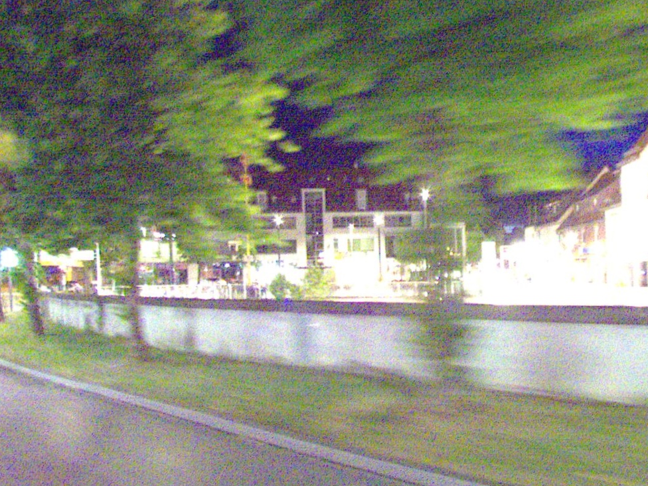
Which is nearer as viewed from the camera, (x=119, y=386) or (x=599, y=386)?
(x=599, y=386)

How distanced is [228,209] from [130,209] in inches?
70.1

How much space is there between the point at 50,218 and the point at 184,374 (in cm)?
385

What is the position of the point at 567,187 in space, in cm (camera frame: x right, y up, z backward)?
(279, 62, -736)

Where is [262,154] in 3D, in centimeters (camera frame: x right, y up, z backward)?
(-113, 163, -1296)

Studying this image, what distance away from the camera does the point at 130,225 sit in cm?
1117

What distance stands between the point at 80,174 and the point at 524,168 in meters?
7.81

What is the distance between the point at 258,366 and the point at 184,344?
9.06 ft

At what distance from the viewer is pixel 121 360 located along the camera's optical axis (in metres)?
13.5

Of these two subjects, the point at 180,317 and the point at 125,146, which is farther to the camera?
the point at 180,317

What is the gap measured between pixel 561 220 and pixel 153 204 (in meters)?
57.8

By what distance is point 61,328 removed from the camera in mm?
22129

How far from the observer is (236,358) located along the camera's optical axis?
39.0ft

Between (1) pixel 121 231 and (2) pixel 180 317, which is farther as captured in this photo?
(2) pixel 180 317

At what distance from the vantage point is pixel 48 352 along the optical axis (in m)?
15.2

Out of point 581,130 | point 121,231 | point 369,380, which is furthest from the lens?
point 121,231

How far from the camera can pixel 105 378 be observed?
11.0 metres

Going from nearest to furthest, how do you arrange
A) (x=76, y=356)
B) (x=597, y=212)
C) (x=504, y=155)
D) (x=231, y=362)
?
(x=504, y=155) < (x=231, y=362) < (x=76, y=356) < (x=597, y=212)

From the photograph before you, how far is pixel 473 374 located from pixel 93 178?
7.80 m

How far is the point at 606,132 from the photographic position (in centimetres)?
698

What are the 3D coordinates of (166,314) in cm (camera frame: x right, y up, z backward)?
(-326, -146, -1424)

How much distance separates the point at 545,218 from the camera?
72.2 m

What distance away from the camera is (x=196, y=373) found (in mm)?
11175
